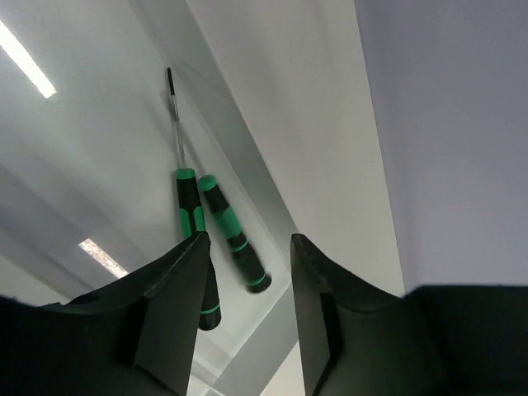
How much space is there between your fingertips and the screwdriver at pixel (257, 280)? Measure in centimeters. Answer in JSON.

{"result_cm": 7.4}

